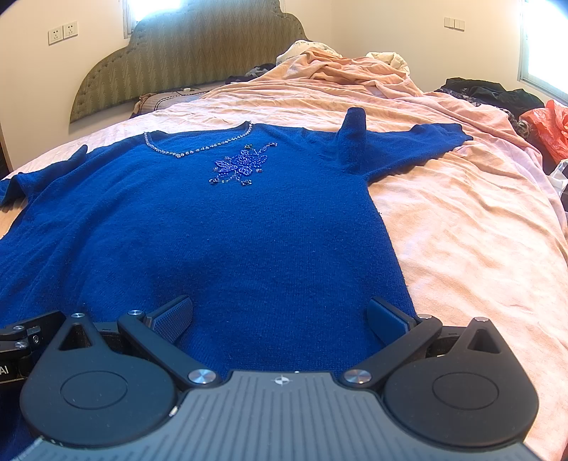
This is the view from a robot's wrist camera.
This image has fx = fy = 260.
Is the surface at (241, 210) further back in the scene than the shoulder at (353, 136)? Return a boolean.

False

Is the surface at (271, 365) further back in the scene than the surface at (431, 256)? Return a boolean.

False

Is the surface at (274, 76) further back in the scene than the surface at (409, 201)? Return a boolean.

True

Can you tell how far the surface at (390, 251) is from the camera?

Approximately 6.6 in

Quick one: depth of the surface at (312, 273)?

Approximately 6.1 in

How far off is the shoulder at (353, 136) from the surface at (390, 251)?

Approximately 7.0 in

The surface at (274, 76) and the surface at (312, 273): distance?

Approximately 36.3 in

